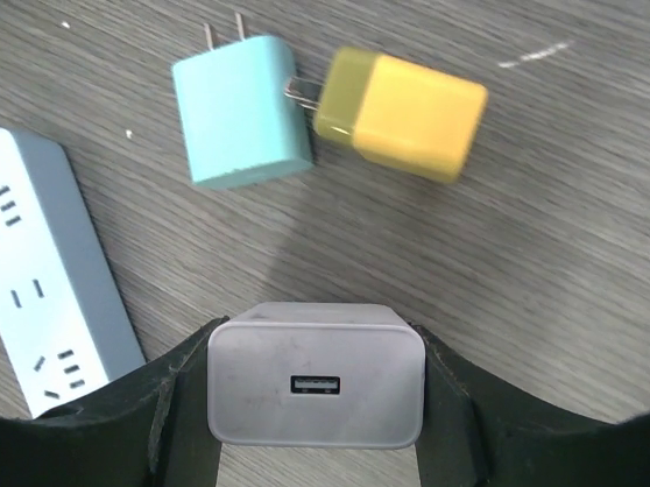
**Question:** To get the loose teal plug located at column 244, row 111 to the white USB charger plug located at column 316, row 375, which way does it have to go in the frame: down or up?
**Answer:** down

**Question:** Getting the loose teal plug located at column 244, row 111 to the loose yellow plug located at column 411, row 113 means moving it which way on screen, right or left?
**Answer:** right

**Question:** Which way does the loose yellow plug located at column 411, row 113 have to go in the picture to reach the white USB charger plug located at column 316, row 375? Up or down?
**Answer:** down

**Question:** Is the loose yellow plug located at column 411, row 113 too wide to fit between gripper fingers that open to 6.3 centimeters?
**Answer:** no

